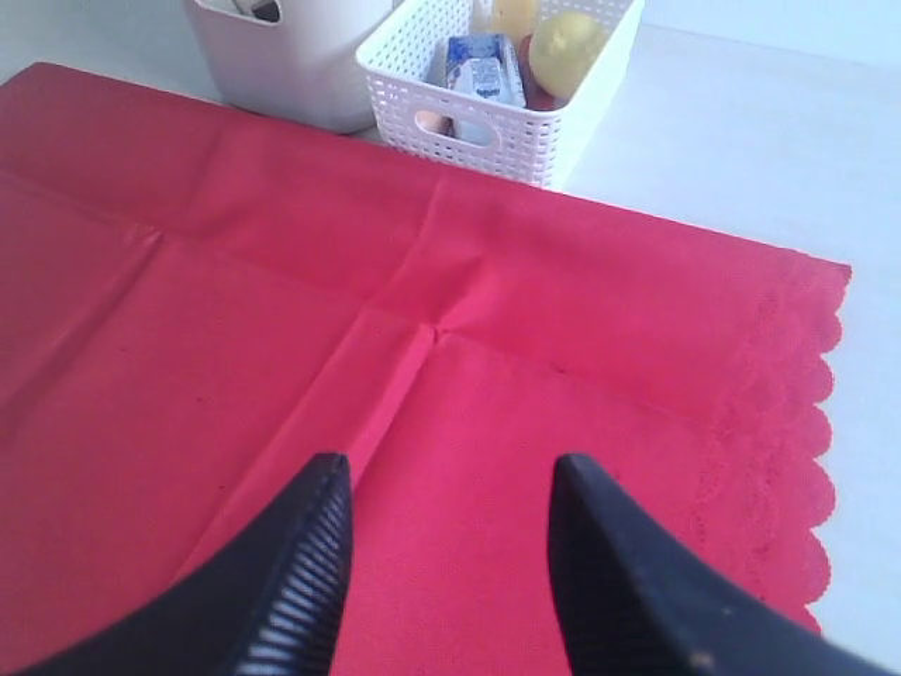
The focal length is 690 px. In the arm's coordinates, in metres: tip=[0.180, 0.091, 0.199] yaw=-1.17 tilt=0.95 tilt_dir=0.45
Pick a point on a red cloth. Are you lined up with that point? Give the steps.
Red cloth: at (210, 280)
Going straight down, the gripper lands at: (474, 669)
Error right in the picture ≈ -0.164 m
Error up in the picture ≈ 0.221 m
Picture right, in the arm's axes = (cos(yaw), sin(yaw)) = (cos(-1.17), sin(-1.17)) = (0.390, -0.921)
Picture up, in the arm's axes = (-sin(yaw), cos(yaw)) = (0.921, 0.390)
Move = error right × picture right + error up × picture up = -0.164 × (0.390, -0.921) + 0.221 × (0.921, 0.390) = (0.140, 0.237) m
Goal = tip + move = (0.180, 0.091) + (0.140, 0.237) = (0.320, 0.328) m
Length of the move = √(0.140² + 0.237²) = 0.275 m
Lined up (within 0.02 m)? 0.275 ≥ 0.02, so no
